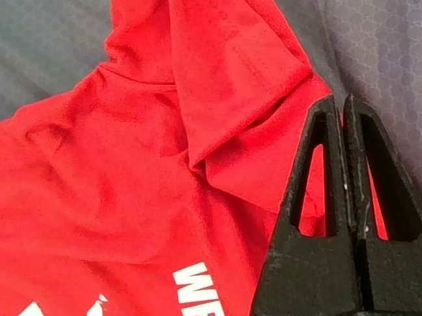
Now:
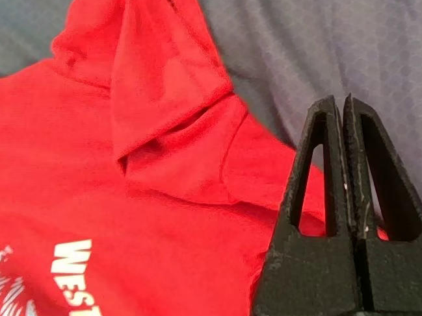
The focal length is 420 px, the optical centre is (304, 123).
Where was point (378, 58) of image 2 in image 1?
[376, 45]
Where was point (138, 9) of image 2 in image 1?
moved
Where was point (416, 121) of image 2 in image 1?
[418, 116]
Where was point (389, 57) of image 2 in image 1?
[388, 44]
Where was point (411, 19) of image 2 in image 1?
[413, 1]
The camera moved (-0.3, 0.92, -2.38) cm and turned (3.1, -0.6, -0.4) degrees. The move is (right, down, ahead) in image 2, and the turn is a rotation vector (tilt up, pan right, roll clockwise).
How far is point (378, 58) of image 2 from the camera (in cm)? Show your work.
Same point in image 1: (376, 45)
Lens distortion: small
With the camera's turn undone = (376, 45) rotated by (-3.1, 0.6, 0.4) degrees = (380, 69)
Parallax in y = 69 − 58 = 11 px
Pixels from centre = 69 − 123 = -54 px
Depth = (focal length × move down − pixels from centre × move ahead) ÷ parallax = (420 × 0.92 − (-54) × (-2.38)) ÷ 11 = (386.4 − 128.52) ÷ 11 = 257.88 ÷ 11 = 23.4 cm
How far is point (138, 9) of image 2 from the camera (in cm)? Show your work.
Same point in image 1: it moved, so can't triangulate
Depth by eye ≈ 24.8 cm
